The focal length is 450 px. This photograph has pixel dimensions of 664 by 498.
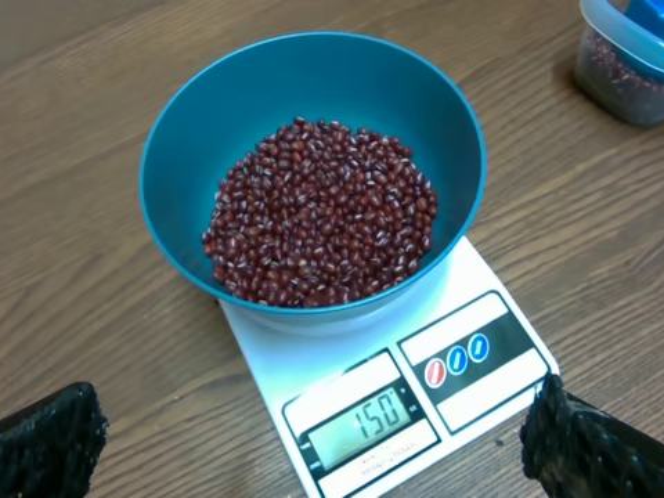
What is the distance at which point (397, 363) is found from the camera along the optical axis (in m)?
0.251

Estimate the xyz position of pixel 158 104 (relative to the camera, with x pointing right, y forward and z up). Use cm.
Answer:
(-15.0, 38.3, 12.5)

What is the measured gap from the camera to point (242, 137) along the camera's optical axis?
0.924 feet

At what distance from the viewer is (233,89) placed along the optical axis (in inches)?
10.23

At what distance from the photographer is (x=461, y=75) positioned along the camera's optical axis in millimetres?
377

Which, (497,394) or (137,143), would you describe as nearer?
(497,394)

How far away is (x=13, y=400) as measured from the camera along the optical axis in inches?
10.68

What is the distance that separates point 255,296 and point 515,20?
35.5cm

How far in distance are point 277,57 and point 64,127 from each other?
0.760ft

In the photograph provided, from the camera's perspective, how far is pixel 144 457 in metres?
0.253

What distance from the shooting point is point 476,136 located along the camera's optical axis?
21.6cm

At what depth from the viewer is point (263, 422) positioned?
0.258 m

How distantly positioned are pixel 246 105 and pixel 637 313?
0.269m

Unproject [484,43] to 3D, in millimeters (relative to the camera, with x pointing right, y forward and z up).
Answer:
(133, 393, 179)

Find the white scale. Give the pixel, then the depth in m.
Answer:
(466,356), 0.252 m

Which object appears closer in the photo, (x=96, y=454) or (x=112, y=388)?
(x=96, y=454)

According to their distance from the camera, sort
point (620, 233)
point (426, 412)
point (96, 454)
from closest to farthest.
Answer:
point (96, 454) → point (426, 412) → point (620, 233)

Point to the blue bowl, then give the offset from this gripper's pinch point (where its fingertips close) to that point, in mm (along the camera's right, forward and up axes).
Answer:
(177, 152), offset (-82, 150, 87)

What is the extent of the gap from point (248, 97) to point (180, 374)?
6.82 inches
